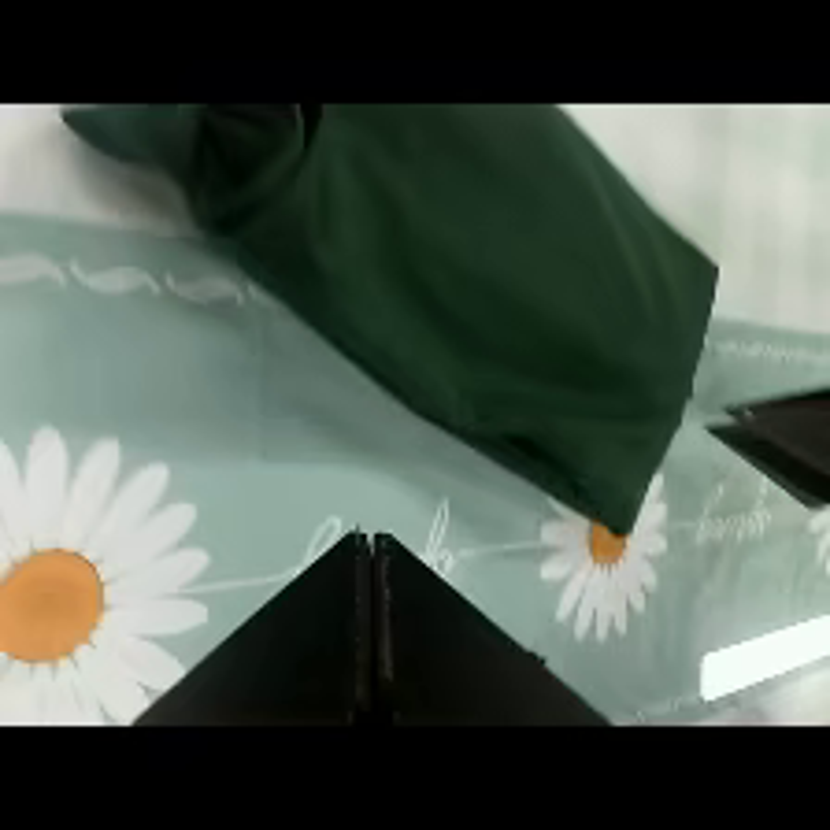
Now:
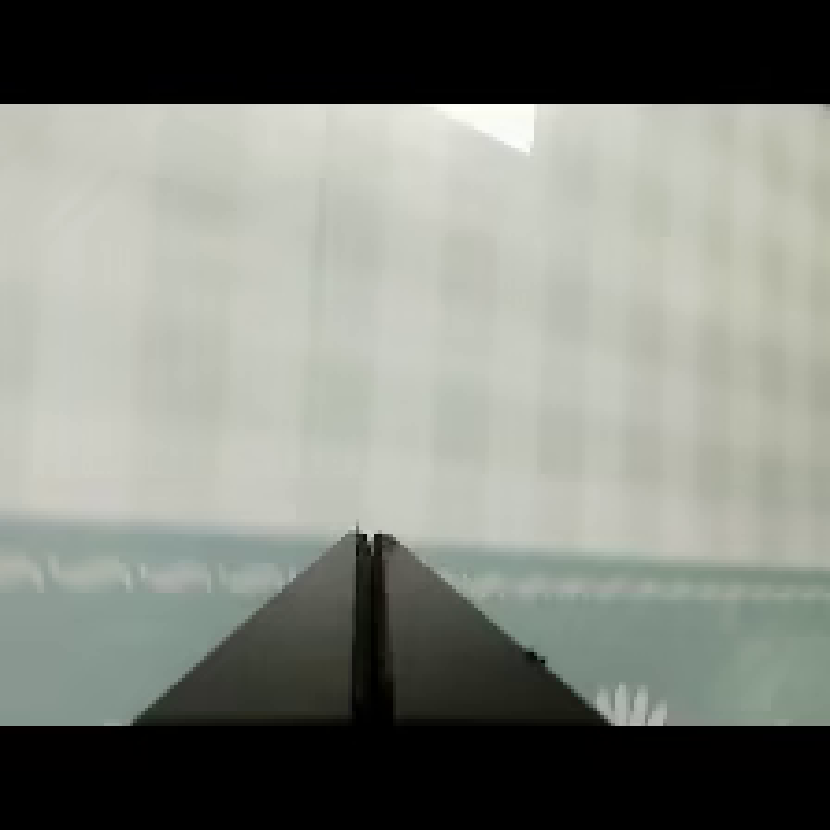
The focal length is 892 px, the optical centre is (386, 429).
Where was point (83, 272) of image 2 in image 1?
out of view
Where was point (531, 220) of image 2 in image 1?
out of view
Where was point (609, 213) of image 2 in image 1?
out of view
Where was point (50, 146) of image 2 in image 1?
out of view
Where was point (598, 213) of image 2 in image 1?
out of view
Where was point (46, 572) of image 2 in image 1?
out of view
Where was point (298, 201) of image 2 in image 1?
out of view
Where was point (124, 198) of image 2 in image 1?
out of view
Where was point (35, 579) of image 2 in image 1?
out of view
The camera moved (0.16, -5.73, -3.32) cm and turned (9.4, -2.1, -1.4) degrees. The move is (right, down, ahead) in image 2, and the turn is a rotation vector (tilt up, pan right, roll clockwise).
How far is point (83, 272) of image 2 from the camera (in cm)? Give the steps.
Match in image 1: out of view, so can't triangulate
Depth by eye: about 33.1 cm
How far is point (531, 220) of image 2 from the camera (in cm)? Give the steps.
Match in image 1: out of view, so can't triangulate
Depth by eye: about 48.1 cm
